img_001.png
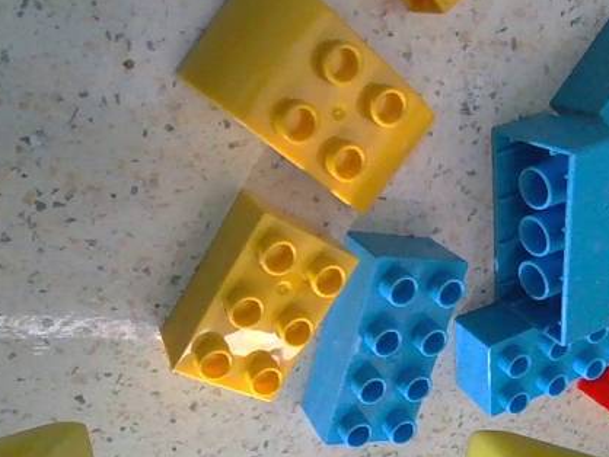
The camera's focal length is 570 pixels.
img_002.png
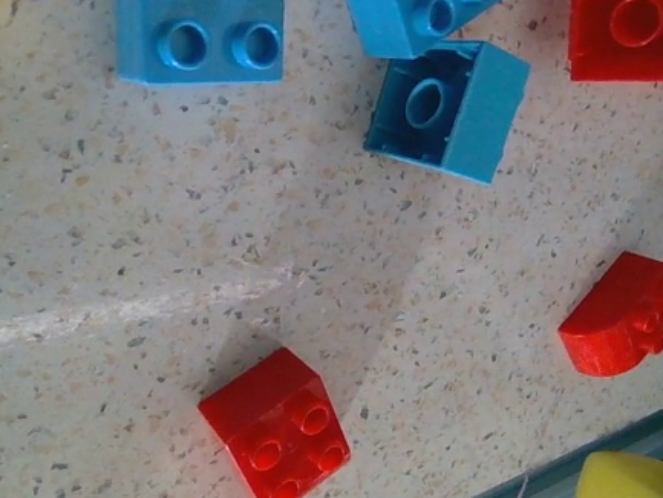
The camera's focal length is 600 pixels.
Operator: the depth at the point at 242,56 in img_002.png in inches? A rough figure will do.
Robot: I'd say 5 inches.
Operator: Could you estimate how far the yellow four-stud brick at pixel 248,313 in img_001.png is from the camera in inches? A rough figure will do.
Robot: It's 6 inches away.
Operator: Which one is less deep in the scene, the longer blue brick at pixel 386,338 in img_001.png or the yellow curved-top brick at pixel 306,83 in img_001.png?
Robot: the yellow curved-top brick
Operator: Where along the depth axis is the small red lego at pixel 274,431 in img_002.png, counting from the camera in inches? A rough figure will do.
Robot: 6 inches.
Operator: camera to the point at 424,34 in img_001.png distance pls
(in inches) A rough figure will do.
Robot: Roughly 6 inches.
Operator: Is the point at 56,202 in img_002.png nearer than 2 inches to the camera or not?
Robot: No.
